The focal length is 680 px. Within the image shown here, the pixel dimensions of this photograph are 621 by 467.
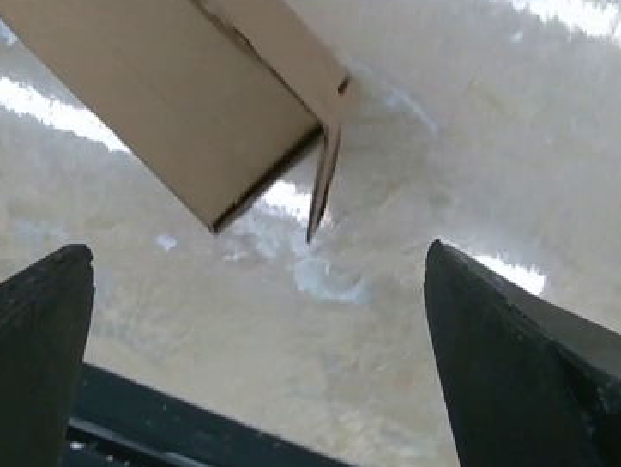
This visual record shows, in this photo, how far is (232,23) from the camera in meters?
0.181

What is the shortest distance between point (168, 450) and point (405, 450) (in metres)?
0.112

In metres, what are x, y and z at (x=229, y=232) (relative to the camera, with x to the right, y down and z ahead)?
(-0.036, -0.001, 0.296)

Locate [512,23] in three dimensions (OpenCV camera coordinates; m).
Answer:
(0.078, -0.082, 0.262)

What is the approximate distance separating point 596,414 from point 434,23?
0.213 m

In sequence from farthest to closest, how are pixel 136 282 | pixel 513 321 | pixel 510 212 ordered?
pixel 136 282
pixel 510 212
pixel 513 321

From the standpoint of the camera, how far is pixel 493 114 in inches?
10.74

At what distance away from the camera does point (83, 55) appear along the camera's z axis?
0.186m

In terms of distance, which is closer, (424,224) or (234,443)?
(424,224)

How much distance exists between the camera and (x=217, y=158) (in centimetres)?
19.2

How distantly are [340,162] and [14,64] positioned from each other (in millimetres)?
149

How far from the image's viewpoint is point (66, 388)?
13.1 centimetres

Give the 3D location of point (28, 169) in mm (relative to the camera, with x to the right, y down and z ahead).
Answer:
(-128, -29, 295)

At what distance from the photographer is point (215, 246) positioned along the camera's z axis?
29.8 centimetres

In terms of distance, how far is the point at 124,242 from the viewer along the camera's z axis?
0.987ft

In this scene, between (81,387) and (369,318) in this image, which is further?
(81,387)

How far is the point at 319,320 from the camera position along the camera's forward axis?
0.303 metres

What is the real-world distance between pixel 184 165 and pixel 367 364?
5.93 inches

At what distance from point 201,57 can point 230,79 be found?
10 mm

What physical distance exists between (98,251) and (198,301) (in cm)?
5.1

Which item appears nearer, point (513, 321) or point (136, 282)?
point (513, 321)

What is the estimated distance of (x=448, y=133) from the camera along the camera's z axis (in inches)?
10.87

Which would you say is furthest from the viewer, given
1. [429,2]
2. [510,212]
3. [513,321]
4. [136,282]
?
[136,282]
